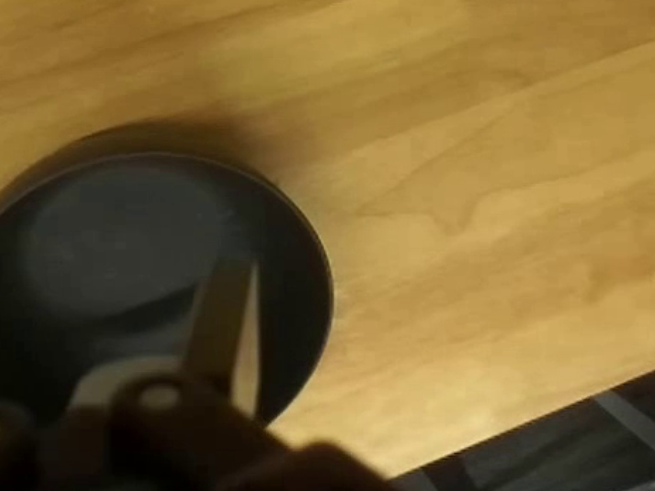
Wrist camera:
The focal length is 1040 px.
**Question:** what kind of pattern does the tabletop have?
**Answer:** wood grain

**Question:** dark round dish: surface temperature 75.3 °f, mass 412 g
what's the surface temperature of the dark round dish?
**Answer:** its surface temperature is 75.3 °f.

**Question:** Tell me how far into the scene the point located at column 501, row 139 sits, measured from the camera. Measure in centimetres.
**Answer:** Estimated at 53.1 centimeters.

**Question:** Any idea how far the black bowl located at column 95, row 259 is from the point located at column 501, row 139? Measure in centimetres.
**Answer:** It comes to 21.2 centimeters.

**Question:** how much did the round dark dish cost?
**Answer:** can't tell from the photo

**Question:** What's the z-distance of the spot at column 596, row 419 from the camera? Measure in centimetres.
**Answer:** Around 166.0 centimeters.

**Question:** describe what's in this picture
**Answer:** a gripper is reaching over a round, dark dish that sits on a light wooden surface, with a darker area past the edge in the bottom right corner.

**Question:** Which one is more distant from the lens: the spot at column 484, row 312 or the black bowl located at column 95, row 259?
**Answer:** The spot at column 484, row 312, it's more distant.

